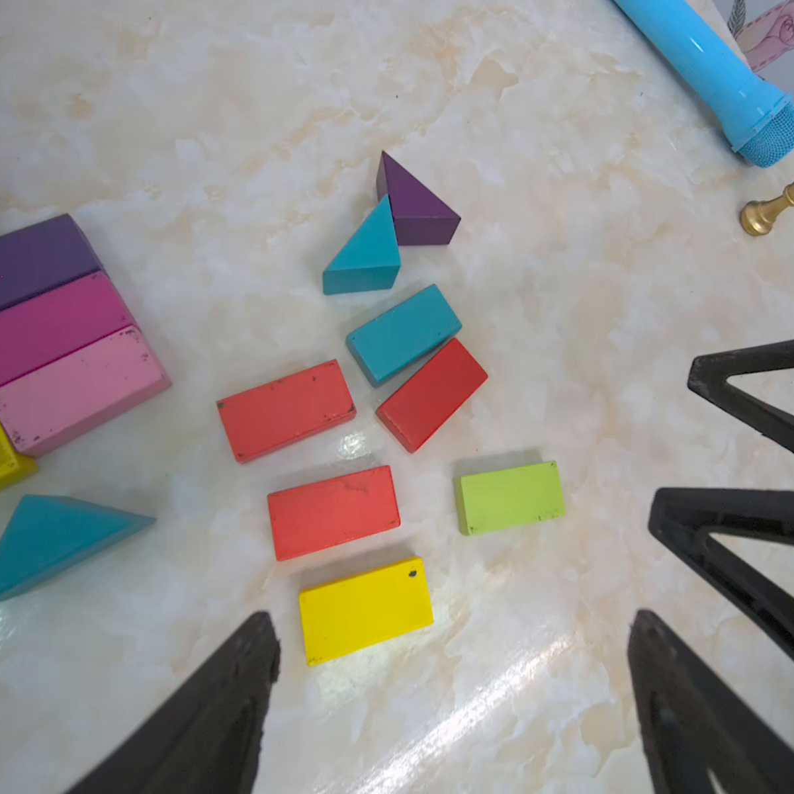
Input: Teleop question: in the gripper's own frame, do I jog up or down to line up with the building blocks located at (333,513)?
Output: Down.
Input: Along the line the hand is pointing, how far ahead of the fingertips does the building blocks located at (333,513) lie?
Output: 106 millimetres.
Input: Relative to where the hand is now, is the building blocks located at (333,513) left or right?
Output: Left.
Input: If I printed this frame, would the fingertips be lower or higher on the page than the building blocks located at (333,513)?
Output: Lower.
